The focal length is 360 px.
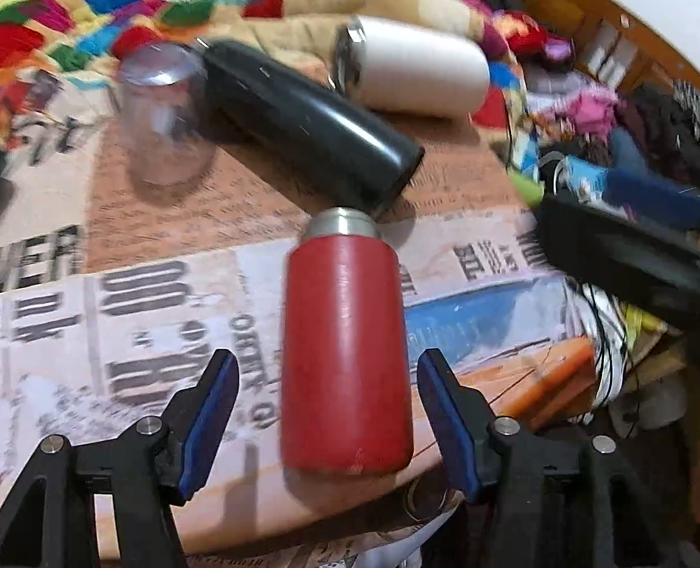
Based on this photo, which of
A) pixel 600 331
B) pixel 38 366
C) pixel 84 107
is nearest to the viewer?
pixel 38 366

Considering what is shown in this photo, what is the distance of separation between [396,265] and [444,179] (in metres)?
0.151

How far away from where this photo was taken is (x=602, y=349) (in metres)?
0.422

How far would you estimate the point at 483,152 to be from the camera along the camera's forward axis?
31.8 cm

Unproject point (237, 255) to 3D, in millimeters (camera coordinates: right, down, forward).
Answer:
(-69, -17, 210)

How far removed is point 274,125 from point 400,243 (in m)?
0.117

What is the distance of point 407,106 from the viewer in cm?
28.7

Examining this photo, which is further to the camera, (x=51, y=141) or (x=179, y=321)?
(x=51, y=141)

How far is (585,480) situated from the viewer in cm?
5.8

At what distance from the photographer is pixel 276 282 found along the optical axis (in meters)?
0.209

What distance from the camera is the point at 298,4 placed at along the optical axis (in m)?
0.527

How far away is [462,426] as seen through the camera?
0.082 meters

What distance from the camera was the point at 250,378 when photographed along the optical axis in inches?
7.11

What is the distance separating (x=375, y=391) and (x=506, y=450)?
69mm

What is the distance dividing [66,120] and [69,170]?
7.82 inches

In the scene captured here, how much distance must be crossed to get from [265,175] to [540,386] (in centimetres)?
25.0

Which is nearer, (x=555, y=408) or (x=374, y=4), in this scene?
(x=555, y=408)

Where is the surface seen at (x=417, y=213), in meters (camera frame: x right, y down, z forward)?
(0.051, -0.052, 0.259)

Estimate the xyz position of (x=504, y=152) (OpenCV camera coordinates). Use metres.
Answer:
(0.295, -0.242, 0.590)

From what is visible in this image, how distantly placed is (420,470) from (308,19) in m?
0.671

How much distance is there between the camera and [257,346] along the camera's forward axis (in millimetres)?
189

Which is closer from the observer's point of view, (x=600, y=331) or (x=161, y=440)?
(x=161, y=440)

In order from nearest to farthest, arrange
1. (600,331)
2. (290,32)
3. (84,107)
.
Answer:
1. (84,107)
2. (600,331)
3. (290,32)
